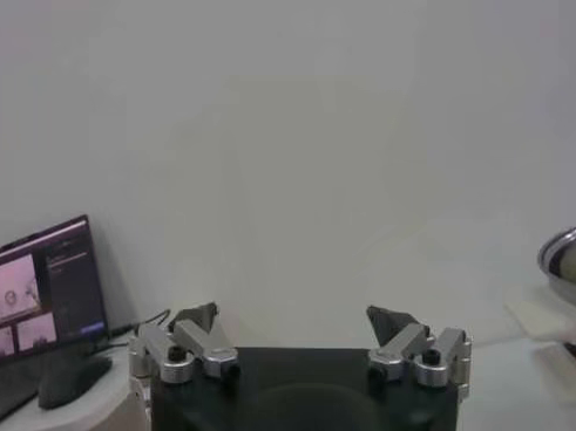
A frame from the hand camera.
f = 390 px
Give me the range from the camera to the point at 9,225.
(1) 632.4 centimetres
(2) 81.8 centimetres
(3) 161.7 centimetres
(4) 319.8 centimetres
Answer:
2
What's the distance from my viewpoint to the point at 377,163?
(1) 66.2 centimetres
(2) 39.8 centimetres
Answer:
1
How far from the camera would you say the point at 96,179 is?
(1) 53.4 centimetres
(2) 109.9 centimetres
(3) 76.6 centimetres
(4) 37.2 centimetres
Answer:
3
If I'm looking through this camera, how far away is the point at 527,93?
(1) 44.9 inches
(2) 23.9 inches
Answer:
2
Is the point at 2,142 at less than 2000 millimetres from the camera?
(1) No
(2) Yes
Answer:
2
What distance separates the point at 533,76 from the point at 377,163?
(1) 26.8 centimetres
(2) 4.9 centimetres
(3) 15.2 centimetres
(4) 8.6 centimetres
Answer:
1
